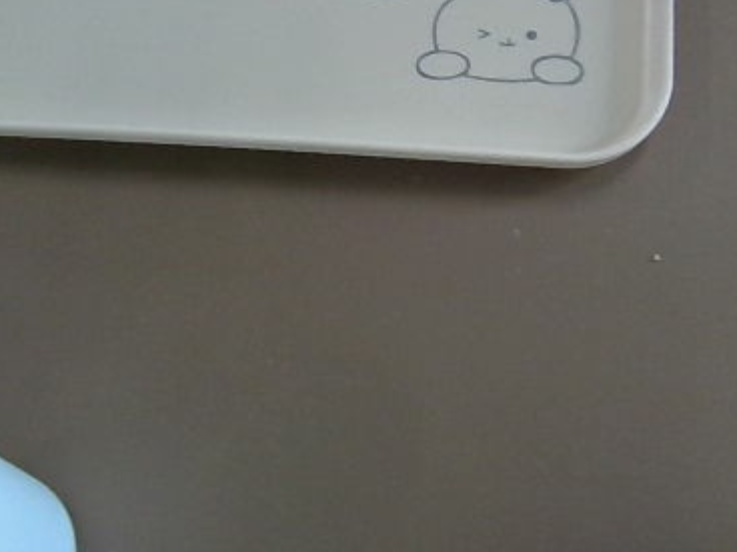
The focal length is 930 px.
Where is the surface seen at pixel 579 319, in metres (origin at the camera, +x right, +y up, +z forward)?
(0.069, -0.014, 0.299)

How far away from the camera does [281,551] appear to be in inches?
11.33

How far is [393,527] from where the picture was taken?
0.940 ft

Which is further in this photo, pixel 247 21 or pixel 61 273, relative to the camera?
pixel 247 21

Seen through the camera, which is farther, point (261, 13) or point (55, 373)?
point (261, 13)

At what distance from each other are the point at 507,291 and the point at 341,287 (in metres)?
0.055

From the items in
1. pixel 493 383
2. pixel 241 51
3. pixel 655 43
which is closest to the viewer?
pixel 493 383

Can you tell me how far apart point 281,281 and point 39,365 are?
0.084 metres

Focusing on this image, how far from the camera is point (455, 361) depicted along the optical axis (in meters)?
0.300

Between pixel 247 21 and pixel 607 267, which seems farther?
pixel 247 21

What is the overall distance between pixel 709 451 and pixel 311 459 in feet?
0.404

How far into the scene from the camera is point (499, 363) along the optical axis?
298mm

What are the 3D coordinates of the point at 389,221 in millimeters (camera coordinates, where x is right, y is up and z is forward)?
(7, 19, 317)

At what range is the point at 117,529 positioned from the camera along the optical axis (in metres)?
0.295

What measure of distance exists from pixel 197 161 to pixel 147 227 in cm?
2.9

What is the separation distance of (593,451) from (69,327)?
17.7cm

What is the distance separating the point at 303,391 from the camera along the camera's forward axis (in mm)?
302

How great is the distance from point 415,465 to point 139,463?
0.288 ft

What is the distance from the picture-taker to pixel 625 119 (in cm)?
31.3

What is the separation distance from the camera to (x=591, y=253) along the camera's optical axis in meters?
0.306

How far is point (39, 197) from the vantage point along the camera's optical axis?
33.4cm

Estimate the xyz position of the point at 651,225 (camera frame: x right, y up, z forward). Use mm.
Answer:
(95, 17, 306)

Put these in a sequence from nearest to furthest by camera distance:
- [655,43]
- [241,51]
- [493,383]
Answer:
[493,383] → [655,43] → [241,51]
